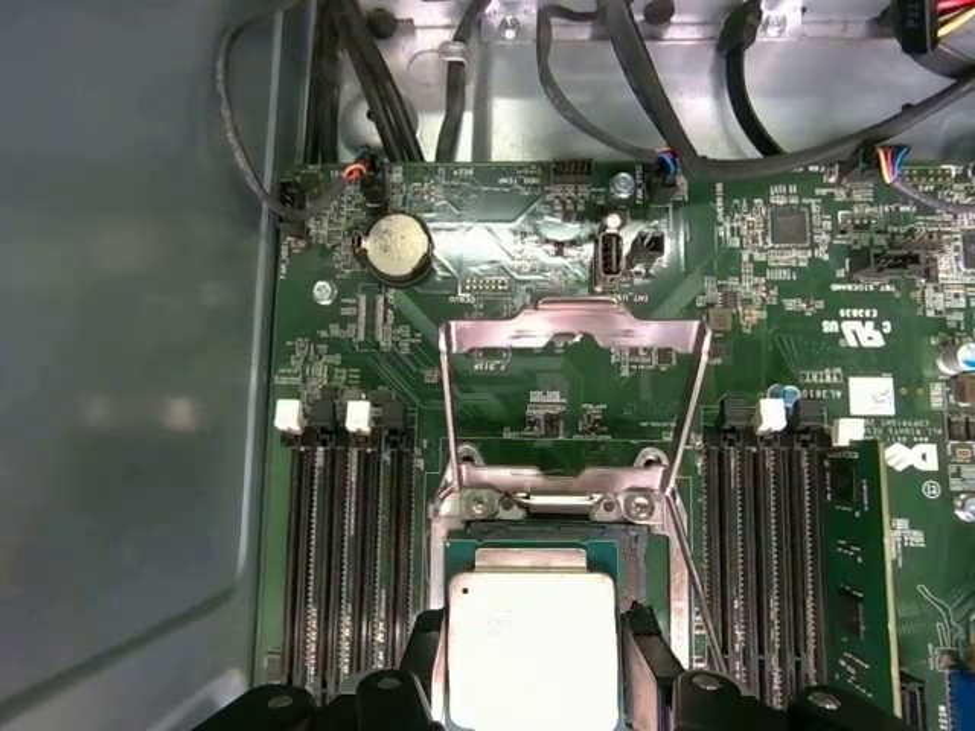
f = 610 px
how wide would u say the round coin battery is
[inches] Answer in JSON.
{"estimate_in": 0.9}
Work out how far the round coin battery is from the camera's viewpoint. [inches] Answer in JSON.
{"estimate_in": 7.4}
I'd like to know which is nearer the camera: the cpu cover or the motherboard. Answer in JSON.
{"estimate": "cpu cover"}
